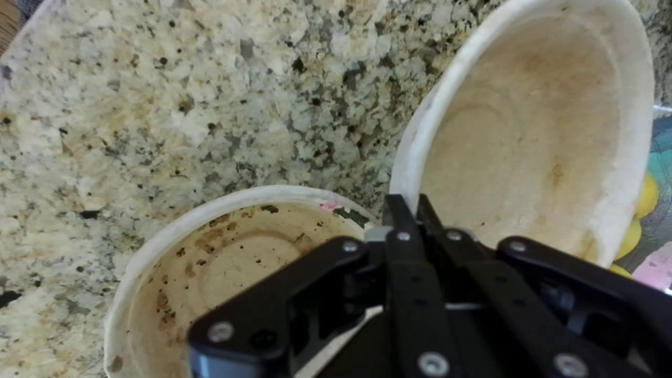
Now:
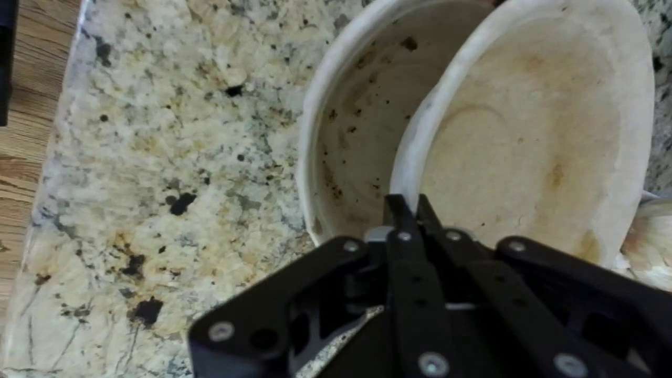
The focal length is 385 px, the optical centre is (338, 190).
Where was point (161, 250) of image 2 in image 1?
out of view
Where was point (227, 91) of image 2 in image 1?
[81, 213]
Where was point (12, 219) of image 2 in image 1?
out of view
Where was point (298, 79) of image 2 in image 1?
[158, 215]
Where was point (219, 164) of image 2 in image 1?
[55, 271]
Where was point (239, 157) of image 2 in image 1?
[78, 269]
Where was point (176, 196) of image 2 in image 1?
[0, 292]
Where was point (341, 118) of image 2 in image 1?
[192, 253]
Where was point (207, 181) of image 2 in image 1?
[37, 284]
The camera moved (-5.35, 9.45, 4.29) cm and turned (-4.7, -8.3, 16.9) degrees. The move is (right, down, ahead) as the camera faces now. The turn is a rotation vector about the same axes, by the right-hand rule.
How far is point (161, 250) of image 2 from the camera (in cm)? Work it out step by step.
In image 1: out of view, so can't triangulate
Depth by eye ≈ 24.5 cm
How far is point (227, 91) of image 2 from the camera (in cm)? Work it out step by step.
In image 1: (81, 213)
Lens distortion: small
Corrected for the turn = (81, 213) rotated by (4.7, 8.3, -16.9) degrees = (167, 241)
Shift in y = 241 − 91 = 150 px
Pixels from centre = 241 − 190 = 51 px
Depth = (focal length × move down − pixels from centre × move ahead) / shift = (385 × 9.45 − 51 × 4.29) / 150 = (3638.25 − 218.79) / 150 = 3419.46 / 150 = 22.8 cm
